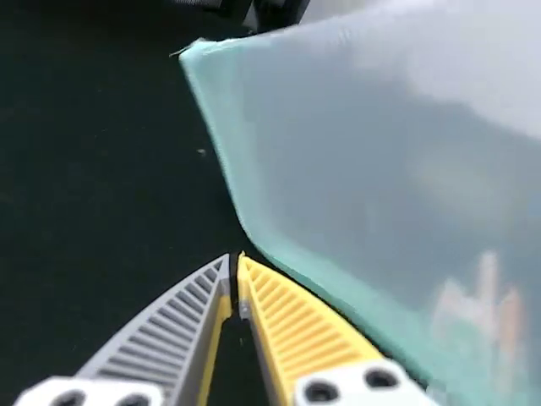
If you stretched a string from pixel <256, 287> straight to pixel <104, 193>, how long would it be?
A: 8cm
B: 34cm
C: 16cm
C: 16cm

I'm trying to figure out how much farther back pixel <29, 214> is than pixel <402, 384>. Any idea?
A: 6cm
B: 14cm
B: 14cm

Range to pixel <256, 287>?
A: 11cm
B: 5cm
A: 11cm

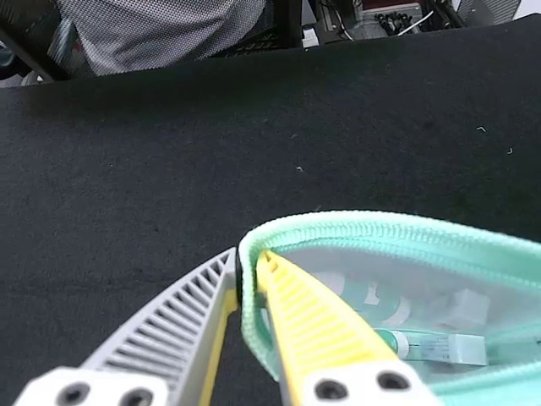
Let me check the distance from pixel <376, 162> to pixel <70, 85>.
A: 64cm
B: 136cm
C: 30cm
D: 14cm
C: 30cm

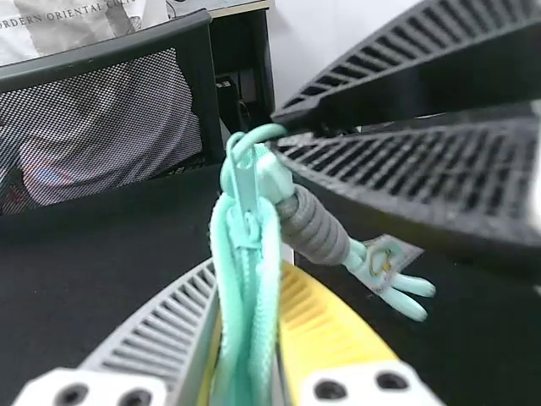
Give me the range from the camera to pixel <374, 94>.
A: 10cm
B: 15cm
A: 10cm

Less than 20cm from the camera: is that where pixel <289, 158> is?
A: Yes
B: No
A: Yes

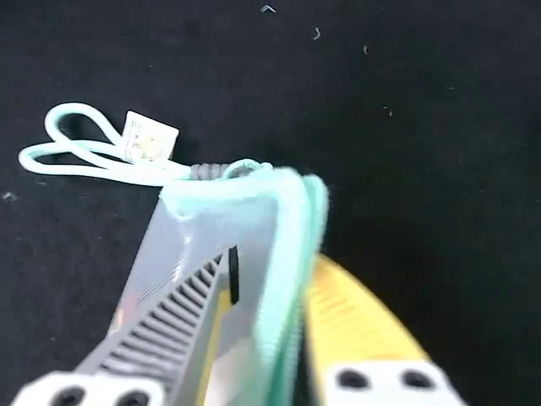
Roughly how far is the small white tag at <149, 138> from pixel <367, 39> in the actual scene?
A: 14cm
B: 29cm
A: 14cm

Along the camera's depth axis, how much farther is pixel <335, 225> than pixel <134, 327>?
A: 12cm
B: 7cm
A: 12cm

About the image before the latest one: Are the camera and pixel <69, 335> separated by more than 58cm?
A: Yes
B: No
B: No

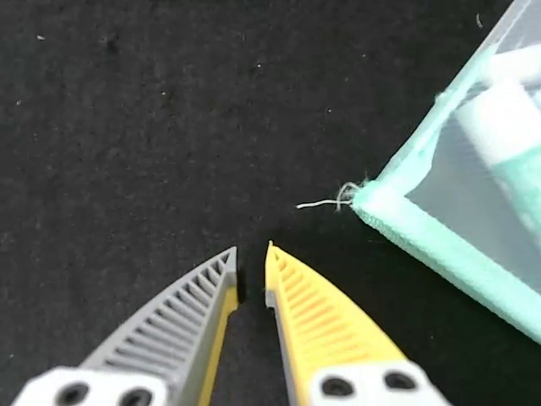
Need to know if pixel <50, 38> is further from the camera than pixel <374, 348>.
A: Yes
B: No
A: Yes

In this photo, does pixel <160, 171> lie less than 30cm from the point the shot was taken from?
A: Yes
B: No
A: Yes

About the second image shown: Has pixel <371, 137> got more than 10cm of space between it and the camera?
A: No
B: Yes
B: Yes

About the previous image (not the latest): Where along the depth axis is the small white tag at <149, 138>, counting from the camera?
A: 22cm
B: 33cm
A: 22cm

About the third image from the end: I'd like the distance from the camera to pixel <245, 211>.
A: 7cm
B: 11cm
B: 11cm

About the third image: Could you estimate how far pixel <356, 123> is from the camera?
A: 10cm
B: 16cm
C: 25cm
A: 10cm

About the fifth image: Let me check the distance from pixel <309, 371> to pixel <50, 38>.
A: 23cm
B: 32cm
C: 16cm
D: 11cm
C: 16cm

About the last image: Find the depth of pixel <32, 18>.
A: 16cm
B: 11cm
A: 16cm

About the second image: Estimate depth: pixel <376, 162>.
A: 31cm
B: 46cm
A: 31cm

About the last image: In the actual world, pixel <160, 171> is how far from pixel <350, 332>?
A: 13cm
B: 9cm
B: 9cm

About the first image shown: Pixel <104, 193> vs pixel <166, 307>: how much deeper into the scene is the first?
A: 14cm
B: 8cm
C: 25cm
A: 14cm

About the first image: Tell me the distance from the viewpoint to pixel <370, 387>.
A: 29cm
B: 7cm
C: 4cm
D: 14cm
B: 7cm

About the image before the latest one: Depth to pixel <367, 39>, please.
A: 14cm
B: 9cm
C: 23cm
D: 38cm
C: 23cm

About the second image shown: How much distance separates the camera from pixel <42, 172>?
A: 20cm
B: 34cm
B: 34cm

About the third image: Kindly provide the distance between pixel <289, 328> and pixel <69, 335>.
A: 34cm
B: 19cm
A: 34cm

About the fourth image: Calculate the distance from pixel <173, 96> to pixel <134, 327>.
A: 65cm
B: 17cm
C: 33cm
B: 17cm

